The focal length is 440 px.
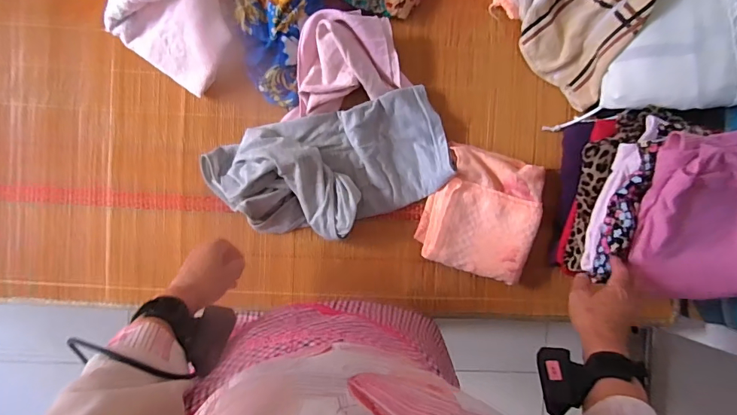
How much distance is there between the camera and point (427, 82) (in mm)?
718

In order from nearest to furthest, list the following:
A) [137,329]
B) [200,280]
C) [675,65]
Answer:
1. [137,329]
2. [200,280]
3. [675,65]

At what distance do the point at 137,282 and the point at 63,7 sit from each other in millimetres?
455

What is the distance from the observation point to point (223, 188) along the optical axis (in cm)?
65.3

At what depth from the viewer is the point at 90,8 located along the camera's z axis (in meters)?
0.67

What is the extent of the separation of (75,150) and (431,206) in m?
0.57

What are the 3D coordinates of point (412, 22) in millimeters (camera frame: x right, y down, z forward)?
(68, -297, 714)

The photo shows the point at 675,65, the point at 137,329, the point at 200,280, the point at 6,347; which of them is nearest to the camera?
the point at 137,329

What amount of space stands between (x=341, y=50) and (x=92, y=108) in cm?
40.8

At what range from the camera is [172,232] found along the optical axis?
677mm

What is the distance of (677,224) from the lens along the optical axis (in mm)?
628

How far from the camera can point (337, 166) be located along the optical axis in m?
0.69

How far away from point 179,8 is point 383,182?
407mm

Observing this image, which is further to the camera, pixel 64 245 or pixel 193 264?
pixel 64 245

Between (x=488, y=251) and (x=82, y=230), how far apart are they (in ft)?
2.12

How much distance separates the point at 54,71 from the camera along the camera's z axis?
0.66 m

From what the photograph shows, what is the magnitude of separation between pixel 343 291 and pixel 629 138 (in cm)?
47.3

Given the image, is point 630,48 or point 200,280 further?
point 630,48

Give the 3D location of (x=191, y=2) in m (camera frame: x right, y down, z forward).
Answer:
(-0.264, -0.304, 0.628)

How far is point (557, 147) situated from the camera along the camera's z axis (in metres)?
0.75

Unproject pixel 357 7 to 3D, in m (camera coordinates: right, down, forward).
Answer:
(-0.019, -0.310, 0.679)

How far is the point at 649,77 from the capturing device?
656mm
